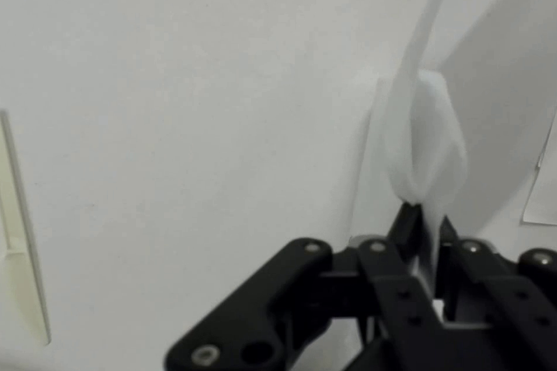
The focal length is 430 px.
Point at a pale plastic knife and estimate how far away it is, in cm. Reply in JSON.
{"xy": [14, 227], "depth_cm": 24.8}
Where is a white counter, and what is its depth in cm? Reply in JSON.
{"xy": [192, 151], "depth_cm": 25.5}
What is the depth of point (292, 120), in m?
0.261
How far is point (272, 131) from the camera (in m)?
0.261
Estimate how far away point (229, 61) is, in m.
0.244
